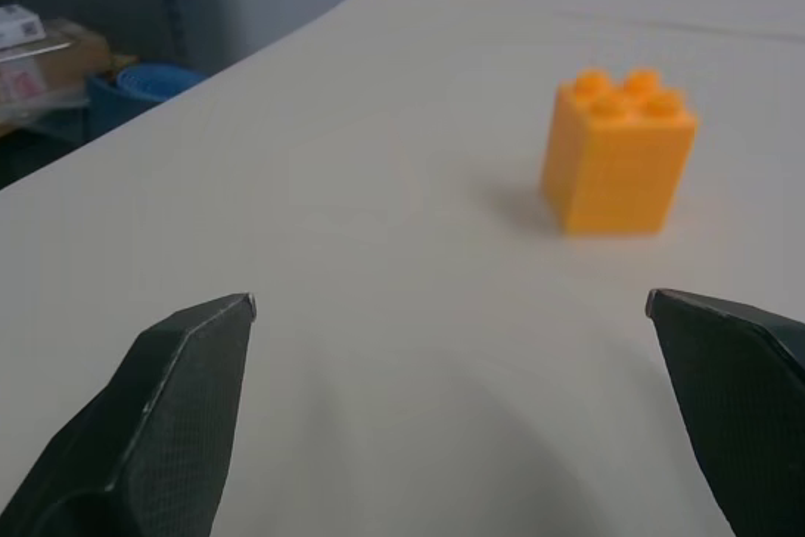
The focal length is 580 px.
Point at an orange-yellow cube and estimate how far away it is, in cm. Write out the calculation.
Pixel: (619, 152)
Edges: (605, 235), (632, 72)
Span in pixels = sqrt((632 - 605)^2 + (235 - 72)^2) = 165 px
True span ≈ 5.0 cm
Distance from the camera = focal length * true span / span in pixels = 580 * 5.0 / 165 = 17.6 cm
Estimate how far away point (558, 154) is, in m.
0.19
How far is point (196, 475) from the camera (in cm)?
7.3
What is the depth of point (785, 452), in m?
0.07
